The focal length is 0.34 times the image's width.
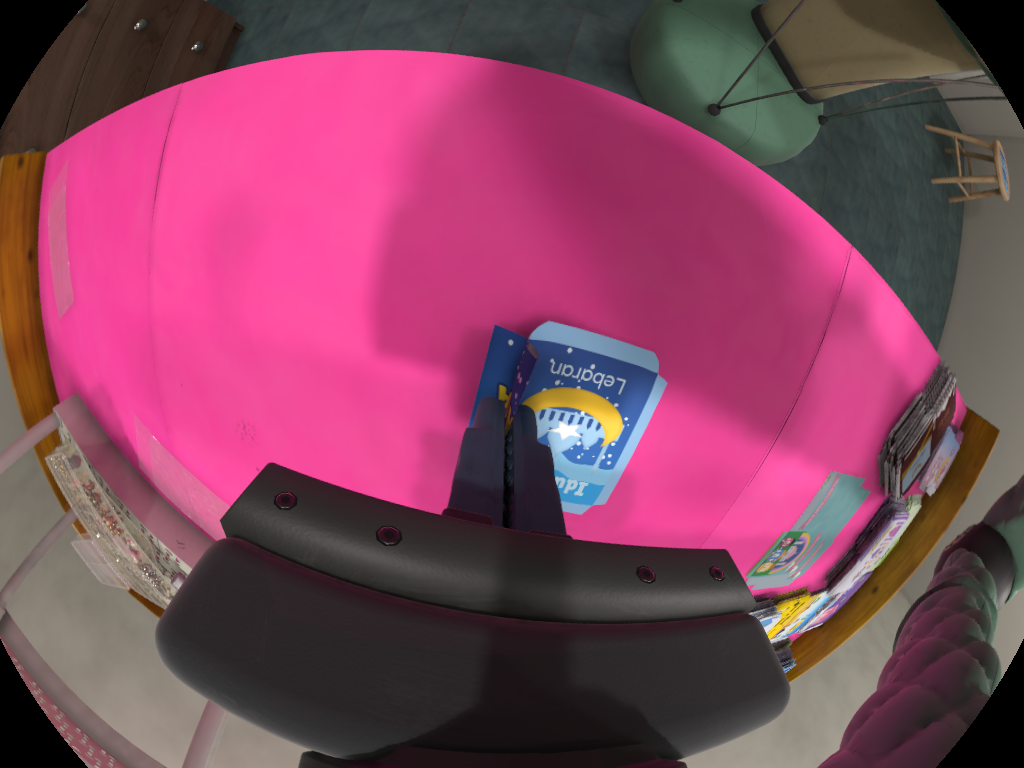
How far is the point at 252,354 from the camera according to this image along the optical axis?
149 mm

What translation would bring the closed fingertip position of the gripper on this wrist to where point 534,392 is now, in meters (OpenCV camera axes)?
(0.014, -0.012, 0.000)

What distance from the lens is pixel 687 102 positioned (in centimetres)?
49.7

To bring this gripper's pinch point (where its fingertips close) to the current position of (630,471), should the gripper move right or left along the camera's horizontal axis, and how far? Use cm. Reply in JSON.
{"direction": "right", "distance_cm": 6.8}

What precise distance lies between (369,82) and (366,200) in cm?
5.8

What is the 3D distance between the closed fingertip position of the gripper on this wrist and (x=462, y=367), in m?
0.030

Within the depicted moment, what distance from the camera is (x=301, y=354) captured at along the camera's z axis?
15.0 cm

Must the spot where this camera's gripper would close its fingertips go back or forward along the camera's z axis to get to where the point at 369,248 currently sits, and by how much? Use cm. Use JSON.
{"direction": "back", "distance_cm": 2.1}

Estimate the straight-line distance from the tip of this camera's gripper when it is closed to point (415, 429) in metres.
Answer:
0.047

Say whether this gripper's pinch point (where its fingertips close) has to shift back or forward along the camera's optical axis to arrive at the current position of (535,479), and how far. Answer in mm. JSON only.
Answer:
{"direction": "back", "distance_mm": 51}

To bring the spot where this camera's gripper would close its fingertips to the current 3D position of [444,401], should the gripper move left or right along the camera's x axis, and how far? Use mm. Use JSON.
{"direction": "left", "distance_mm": 28}

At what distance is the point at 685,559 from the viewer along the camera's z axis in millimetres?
65

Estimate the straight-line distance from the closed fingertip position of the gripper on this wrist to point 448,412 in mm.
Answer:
28

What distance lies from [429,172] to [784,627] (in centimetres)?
63.6

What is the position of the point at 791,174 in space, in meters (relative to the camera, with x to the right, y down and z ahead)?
(0.850, -0.637, 0.662)

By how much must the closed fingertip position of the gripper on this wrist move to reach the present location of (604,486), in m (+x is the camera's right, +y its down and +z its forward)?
(0.055, 0.040, 0.027)

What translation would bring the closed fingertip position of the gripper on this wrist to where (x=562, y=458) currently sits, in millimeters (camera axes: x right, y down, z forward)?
(30, 22, 19)

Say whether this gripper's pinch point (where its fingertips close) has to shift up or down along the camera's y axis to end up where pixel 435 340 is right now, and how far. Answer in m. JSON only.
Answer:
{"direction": "up", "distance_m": 0.035}

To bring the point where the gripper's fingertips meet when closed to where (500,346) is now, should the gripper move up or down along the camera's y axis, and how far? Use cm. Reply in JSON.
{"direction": "up", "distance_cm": 3.2}

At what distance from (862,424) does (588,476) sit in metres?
0.235
